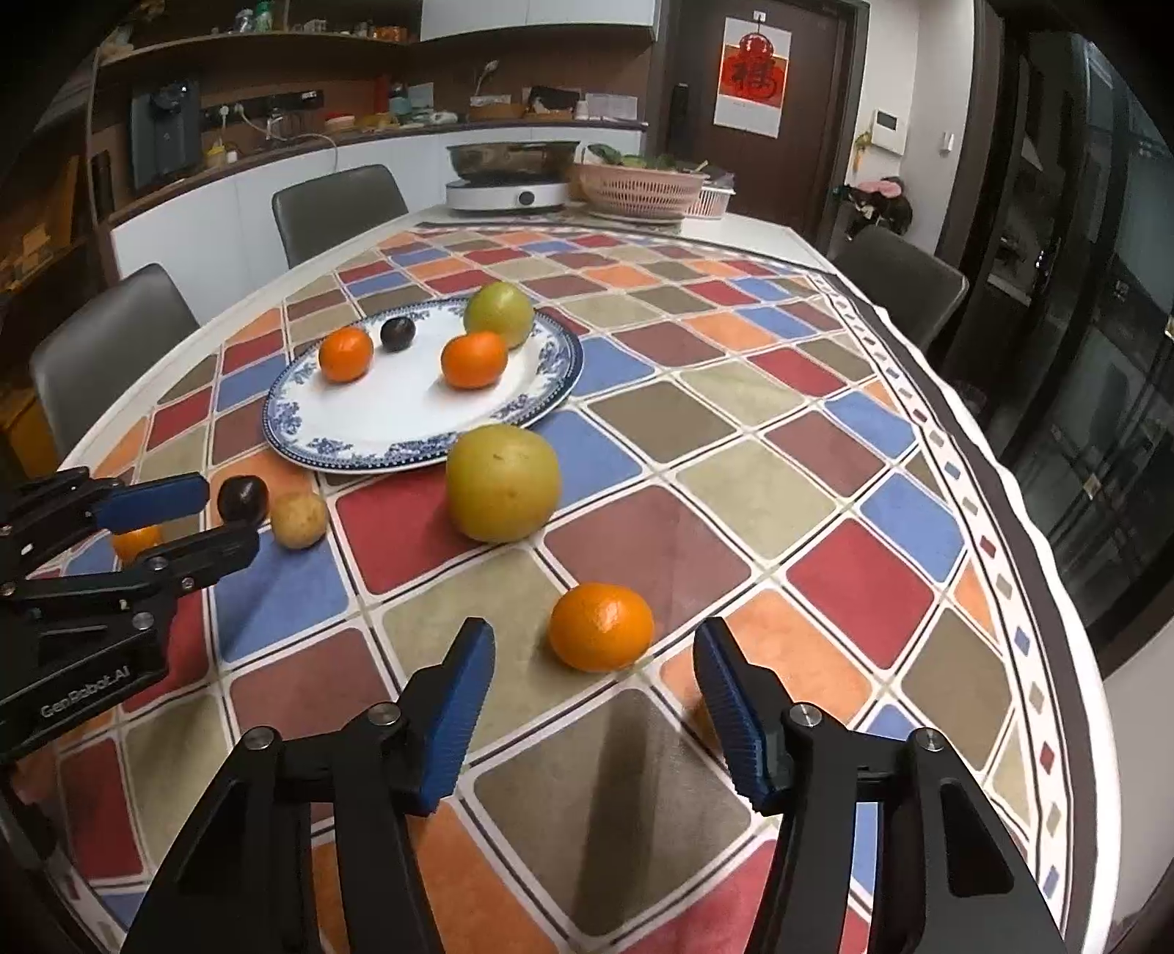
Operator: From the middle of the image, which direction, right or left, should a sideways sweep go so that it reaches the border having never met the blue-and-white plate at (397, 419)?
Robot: right
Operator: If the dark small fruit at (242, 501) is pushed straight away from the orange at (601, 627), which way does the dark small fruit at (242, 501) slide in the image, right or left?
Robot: left
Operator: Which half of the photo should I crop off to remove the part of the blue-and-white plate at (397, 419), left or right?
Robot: left
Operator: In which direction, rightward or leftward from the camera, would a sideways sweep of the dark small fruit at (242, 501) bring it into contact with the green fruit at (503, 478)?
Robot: rightward
